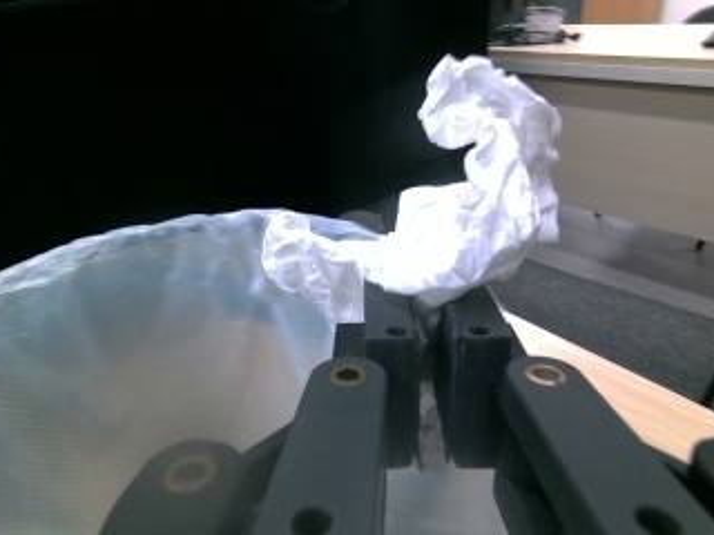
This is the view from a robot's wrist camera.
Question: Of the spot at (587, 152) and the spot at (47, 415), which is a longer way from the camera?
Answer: the spot at (587, 152)

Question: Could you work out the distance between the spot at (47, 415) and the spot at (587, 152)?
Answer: approximately 1.67 metres

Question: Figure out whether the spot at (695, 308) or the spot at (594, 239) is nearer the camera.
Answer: the spot at (695, 308)

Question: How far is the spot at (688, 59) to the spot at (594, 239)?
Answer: approximately 0.79 metres

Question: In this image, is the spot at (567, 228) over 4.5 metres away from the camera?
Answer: no

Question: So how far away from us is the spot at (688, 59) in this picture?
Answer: approximately 1.25 metres

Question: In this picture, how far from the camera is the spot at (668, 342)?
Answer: approximately 1.37 metres

